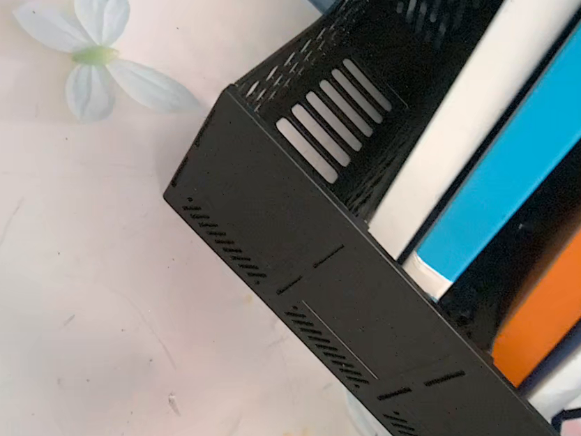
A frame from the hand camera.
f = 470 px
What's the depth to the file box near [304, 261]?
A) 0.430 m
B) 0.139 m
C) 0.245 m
C
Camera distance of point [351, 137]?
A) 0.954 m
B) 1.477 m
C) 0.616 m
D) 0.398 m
D
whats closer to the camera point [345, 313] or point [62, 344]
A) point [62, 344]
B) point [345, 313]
A
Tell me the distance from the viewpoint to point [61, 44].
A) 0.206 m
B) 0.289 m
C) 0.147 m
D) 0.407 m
B
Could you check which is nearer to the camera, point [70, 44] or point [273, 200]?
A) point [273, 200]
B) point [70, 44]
A
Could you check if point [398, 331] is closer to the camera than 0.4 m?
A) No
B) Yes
B
